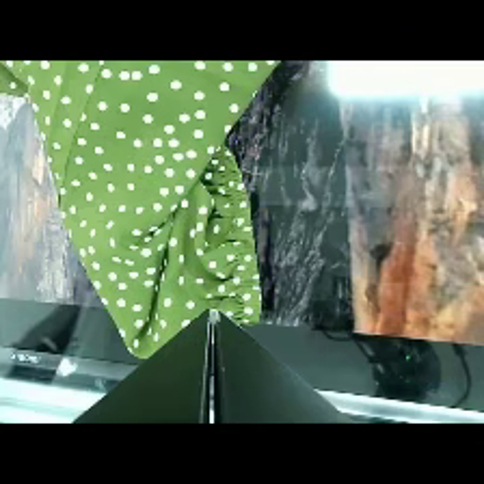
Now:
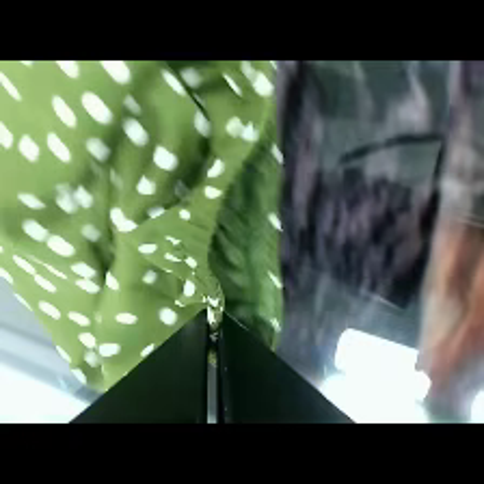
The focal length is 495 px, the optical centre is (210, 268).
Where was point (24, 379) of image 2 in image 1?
[72, 394]
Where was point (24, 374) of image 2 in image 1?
[73, 391]
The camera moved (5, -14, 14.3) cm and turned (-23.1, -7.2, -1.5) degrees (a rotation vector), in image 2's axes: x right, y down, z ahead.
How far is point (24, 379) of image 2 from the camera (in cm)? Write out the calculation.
In image 1: (72, 394)
Lens distortion: small
Corrected for the turn = (72, 394) rotated by (23.1, 7.2, 1.5) degrees = (139, 188)
Parallax in y = 188 − 379 = -191 px
Pixels from centre = 188 − 268 = -80 px
Depth = (focal length × move down − pixels from centre × move ahead) / parallax = (495 × (-14) − (-80) × 14.3) / (-191) = (-6930 − (-1144)) / (-191) = -5786 / (-191) = 30.3 cm
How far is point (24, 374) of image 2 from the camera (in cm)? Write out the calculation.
In image 1: (73, 391)
Lens distortion: small
Corrected for the turn = (73, 391) rotated by (23.1, 7.2, 1.5) degrees = (140, 185)
Parallax in y = 185 − 374 = -189 px
Pixels from centre = 185 − 268 = -83 px
Depth = (focal length × move down − pixels from centre × move ahead) / parallax = (495 × (-14) − (-83) × 14.3) / (-189) = (-6930 − (-1186.9)) / (-189) = -5743.1 / (-189) = 30.4 cm
